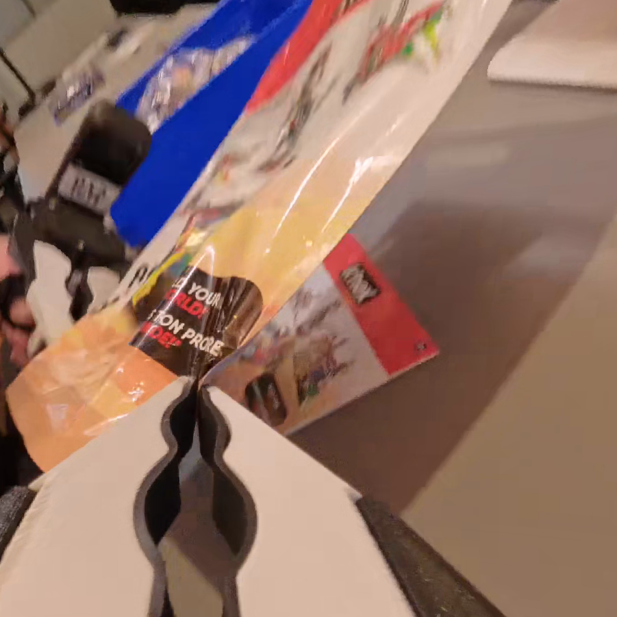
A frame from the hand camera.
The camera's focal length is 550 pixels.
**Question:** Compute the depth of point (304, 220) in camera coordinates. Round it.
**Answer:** Looks like 16 cm.

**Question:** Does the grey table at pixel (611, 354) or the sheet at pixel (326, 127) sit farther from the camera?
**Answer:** My answer is the grey table.

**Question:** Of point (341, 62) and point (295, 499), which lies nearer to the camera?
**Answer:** Going with point (295, 499).

